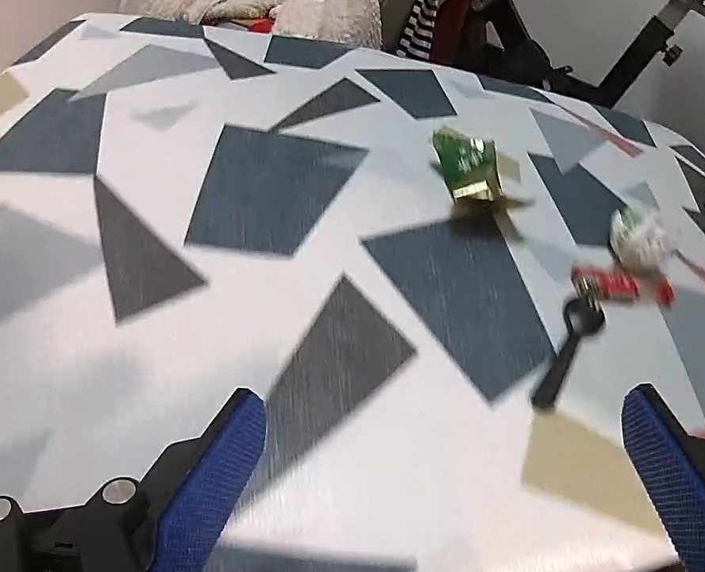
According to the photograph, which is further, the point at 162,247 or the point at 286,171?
the point at 286,171

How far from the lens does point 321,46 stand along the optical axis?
21.53 inches

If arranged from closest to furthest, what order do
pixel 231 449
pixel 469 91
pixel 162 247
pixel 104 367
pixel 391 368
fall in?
pixel 231 449, pixel 104 367, pixel 391 368, pixel 162 247, pixel 469 91

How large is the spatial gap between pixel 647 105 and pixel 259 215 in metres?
1.279

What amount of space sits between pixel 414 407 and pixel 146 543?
0.160 metres

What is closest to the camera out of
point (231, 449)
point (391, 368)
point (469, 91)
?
point (231, 449)

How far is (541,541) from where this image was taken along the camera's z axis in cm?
17.5

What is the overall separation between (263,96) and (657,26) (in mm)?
925

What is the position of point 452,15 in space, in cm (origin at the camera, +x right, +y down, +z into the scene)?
(19.4, -57.1, 90.2)

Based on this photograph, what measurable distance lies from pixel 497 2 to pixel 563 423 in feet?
3.786

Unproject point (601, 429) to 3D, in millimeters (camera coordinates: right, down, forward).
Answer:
(124, 76, 218)

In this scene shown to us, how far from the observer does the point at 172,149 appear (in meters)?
0.328

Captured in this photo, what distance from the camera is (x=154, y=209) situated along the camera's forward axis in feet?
0.918

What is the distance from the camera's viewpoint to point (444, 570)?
0.165 meters

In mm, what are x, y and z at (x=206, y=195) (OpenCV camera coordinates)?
(-95, -56, 299)

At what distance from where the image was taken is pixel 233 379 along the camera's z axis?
0.693ft

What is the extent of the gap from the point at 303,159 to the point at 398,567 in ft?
0.906

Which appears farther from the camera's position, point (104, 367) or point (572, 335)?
point (572, 335)

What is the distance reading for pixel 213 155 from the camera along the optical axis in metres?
0.332

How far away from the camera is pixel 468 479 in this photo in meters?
0.193

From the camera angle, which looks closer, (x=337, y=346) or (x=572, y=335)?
(x=337, y=346)

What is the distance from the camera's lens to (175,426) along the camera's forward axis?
0.620 feet

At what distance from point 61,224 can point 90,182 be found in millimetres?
45
